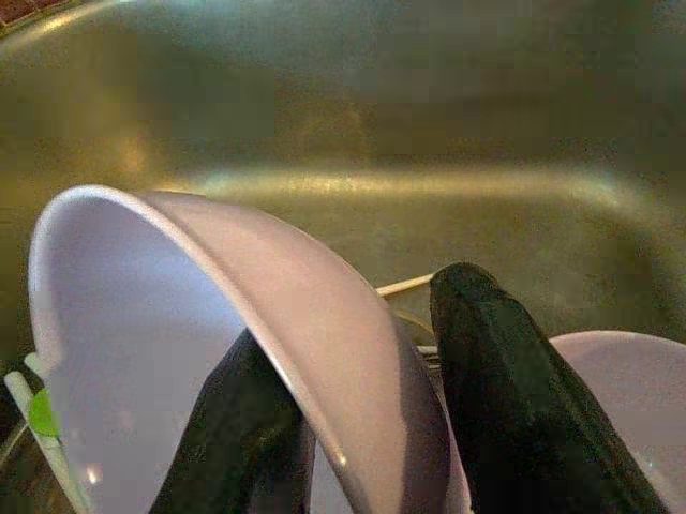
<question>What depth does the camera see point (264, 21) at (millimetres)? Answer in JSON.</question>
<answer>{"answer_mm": 230}</answer>
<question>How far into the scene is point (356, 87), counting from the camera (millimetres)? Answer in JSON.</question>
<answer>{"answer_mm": 252}</answer>
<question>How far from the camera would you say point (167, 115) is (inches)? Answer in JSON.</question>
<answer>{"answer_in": 10.3}</answer>
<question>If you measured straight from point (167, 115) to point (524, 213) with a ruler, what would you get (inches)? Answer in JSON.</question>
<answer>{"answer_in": 9.5}</answer>
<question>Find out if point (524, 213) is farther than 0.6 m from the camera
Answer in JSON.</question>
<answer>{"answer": false}</answer>
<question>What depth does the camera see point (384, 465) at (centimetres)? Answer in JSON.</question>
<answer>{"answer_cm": 6.0}</answer>
